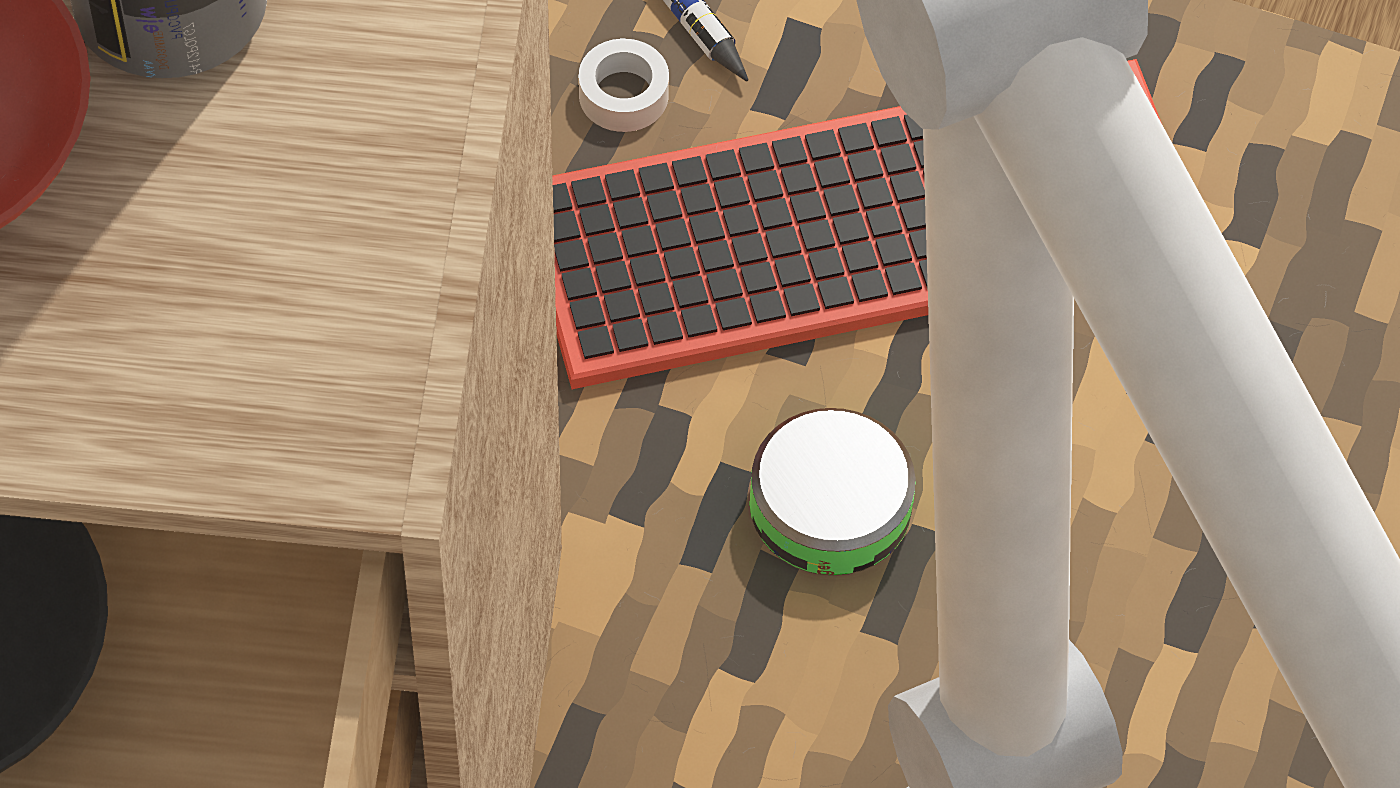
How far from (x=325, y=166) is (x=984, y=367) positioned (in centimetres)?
27.6

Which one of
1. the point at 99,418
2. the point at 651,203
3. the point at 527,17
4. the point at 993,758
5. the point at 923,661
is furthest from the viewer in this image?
the point at 651,203

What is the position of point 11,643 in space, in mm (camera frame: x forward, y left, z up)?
(1314, 254, -92)

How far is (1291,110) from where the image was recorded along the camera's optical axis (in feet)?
6.593

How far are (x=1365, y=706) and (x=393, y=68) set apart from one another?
1.398ft

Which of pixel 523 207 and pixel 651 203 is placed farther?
pixel 651 203

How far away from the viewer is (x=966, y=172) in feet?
4.335

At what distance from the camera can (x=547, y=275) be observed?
1587 mm

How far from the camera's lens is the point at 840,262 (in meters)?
1.931

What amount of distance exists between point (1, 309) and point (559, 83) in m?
0.773

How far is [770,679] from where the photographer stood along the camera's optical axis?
5.971ft

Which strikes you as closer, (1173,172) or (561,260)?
(1173,172)

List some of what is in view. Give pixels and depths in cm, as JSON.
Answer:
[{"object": "can", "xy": [832, 491], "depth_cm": 183.7}]

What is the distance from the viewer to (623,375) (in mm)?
1905

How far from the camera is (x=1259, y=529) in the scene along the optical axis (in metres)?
1.284

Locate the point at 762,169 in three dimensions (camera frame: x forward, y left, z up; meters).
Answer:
(1.963, -0.034, 0.123)

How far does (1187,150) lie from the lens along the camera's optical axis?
1.994m

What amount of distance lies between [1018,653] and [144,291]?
0.450m
